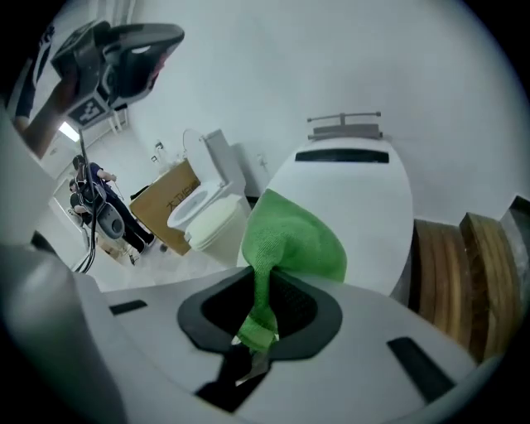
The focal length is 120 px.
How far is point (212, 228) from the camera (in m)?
0.48
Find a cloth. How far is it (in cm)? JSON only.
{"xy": [286, 238], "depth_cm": 10.4}
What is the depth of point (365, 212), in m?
0.21
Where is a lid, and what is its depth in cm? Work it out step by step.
Position in the image: (212, 219)
Edges: (189, 243), (237, 195)
Apparent size = √((237 − 189)² + (243 − 195)²) = 68 px
Physical size ≈ 31.1 cm
Depth = focal length × physical size ÷ apparent size = 120 × 31.1 ÷ 68 = 54.9 cm
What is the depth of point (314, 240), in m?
0.11
